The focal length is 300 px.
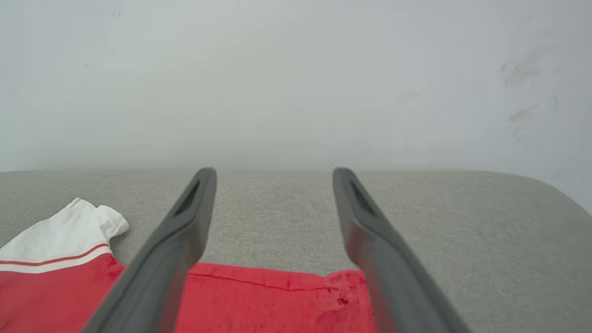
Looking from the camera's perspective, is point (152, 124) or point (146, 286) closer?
point (146, 286)

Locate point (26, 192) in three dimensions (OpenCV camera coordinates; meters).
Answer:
(-0.458, 0.045, 0.461)

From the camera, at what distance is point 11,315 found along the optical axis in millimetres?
262

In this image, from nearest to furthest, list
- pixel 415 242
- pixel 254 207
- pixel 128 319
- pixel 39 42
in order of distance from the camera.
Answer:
pixel 128 319, pixel 415 242, pixel 254 207, pixel 39 42

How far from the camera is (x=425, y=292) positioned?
68mm

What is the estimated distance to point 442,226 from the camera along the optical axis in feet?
1.182

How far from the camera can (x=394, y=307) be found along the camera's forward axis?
6.7 centimetres

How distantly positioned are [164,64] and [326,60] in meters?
0.320

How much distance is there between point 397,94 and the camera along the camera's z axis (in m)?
0.576

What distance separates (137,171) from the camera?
1.756ft

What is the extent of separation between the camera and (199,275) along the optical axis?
0.977ft

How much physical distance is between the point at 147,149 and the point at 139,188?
26.2cm

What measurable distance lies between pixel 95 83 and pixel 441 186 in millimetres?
691

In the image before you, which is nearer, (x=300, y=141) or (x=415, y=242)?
(x=415, y=242)

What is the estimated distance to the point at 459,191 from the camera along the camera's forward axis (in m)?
0.423

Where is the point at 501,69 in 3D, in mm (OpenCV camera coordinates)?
(359, -171, 539)

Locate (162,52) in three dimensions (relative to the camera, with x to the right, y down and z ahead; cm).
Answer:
(-26.3, -22.4, 55.8)

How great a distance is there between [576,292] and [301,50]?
487 millimetres

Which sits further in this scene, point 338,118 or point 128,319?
point 338,118

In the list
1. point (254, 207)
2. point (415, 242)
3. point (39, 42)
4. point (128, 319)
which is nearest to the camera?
point (128, 319)

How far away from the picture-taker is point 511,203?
0.400 meters

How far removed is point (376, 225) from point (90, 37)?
693 mm

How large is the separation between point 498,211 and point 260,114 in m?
0.429
